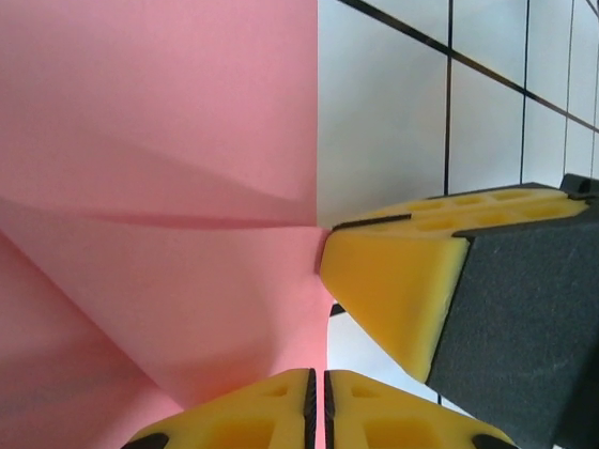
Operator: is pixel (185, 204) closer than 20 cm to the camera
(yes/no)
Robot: Yes.
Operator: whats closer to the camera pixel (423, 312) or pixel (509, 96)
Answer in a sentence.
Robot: I'd say pixel (423, 312).
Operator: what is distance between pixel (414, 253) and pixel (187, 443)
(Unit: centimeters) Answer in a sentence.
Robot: My estimate is 5.7 cm.
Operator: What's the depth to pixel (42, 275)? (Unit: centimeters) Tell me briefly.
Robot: Close to 7.9 cm.
